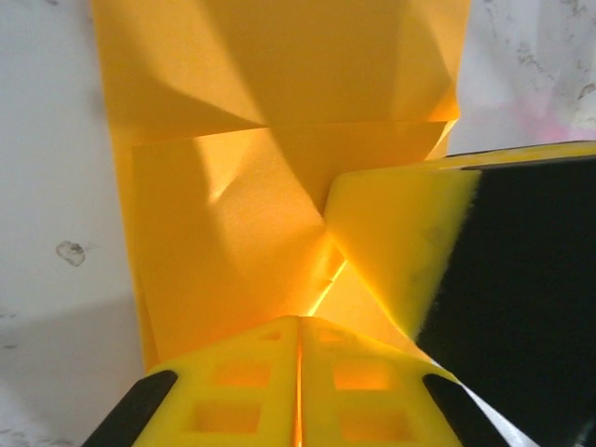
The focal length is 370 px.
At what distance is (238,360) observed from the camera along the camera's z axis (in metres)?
0.070

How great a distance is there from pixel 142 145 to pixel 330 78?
0.045 meters

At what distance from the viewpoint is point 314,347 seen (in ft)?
0.239

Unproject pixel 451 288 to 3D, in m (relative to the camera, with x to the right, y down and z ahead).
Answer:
(0.028, 0.012, 0.066)

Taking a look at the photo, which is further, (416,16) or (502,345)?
(416,16)

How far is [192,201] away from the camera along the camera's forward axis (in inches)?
3.02

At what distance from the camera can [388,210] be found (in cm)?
7.4

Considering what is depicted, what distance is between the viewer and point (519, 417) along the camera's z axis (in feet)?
0.211

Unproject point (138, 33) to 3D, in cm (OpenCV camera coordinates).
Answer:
(-2.7, -3.3, 6.3)

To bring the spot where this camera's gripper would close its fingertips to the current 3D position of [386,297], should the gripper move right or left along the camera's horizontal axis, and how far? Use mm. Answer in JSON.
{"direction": "right", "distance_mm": 18}

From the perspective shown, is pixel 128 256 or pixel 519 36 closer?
pixel 128 256

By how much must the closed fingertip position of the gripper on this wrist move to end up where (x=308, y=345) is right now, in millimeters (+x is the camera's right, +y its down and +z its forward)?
(1, -5, -22)

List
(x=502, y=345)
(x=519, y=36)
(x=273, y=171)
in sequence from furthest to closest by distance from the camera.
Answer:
(x=519, y=36), (x=273, y=171), (x=502, y=345)

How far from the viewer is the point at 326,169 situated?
0.305ft

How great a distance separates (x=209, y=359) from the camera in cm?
6.8

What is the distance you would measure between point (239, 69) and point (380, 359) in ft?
0.209

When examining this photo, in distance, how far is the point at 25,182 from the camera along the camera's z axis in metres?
0.060

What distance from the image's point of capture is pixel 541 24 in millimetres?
126

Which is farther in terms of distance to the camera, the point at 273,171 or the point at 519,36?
the point at 519,36

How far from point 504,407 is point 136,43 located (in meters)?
0.092

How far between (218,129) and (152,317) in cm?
4.3

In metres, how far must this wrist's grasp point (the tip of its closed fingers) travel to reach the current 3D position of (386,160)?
0.053

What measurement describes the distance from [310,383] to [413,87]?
3.23 inches

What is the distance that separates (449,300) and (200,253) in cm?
5.2

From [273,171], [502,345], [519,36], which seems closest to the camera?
[502,345]

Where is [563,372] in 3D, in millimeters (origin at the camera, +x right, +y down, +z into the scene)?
(44, 25, 60)

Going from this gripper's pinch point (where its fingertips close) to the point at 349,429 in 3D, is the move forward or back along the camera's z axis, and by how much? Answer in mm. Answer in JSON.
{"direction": "back", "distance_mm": 35}
